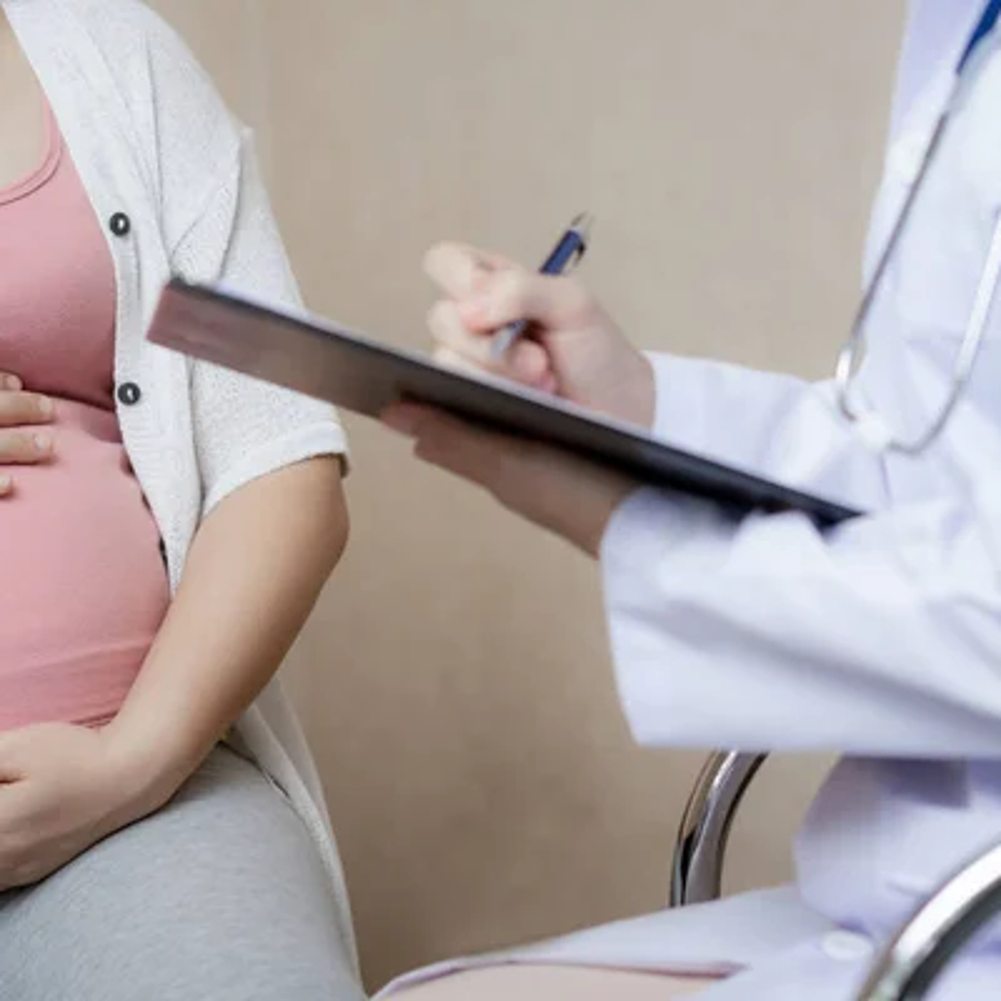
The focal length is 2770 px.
> From the image, estimate how long the clipboard really is.
around 0.30 m
> closer one? the clipboard / the blue pen
the clipboard
